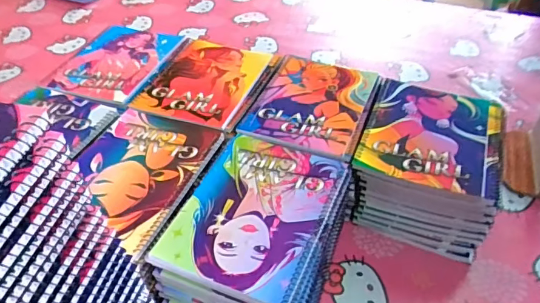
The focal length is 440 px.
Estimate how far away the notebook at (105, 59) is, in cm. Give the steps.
Endpoints: (43, 84), (184, 39)
Actual size ≈ 24.0 cm
Size in pixels = √((184 − 43)² + (84 − 39)²) = 148 px
Distance = focal length × actual size ÷ size in pixels = 440 × 24.0 ÷ 148 = 71.4 cm
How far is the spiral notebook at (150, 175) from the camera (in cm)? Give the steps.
Endpoints: (217, 130), (127, 253)
Actual size ≈ 18.4 cm
Size in pixels = √((217 − 127)² + (253 − 130)²) = 152 px
Distance = focal length × actual size ÷ size in pixels = 440 × 18.4 ÷ 152 = 53.3 cm
